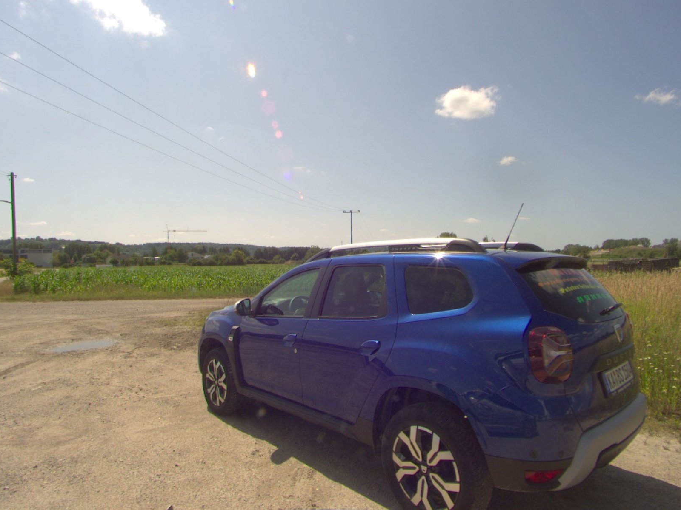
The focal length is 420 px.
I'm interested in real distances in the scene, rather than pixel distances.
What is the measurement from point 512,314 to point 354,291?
2.74 m

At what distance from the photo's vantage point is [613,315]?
2.49 metres

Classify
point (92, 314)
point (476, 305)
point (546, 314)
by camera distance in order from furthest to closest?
point (92, 314)
point (476, 305)
point (546, 314)

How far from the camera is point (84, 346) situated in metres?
7.84

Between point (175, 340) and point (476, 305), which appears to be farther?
point (175, 340)

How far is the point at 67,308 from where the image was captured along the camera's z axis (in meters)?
13.5

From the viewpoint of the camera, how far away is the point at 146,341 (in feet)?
26.4

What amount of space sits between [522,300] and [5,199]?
39627mm

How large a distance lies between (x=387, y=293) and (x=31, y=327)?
34.5ft

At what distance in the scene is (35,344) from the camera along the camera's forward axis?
25.9ft

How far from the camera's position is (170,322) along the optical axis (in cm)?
1055

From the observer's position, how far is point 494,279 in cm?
239

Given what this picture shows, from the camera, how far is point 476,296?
242 cm

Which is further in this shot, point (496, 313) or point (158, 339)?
point (158, 339)

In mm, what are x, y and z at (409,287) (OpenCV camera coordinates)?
(464, 209, 2821)

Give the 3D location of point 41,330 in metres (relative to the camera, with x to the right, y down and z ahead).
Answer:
(-6.93, 1.68, 9.38)

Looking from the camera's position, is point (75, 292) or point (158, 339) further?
point (75, 292)

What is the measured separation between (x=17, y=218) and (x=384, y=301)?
38.6 m

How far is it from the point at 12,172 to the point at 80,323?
96.5ft

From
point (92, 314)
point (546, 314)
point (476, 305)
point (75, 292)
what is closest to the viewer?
point (546, 314)

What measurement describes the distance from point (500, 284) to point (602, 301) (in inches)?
28.1

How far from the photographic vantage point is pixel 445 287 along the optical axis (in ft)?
8.59

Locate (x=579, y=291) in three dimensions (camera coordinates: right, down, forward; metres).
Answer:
(1.50, 0.22, 2.69)
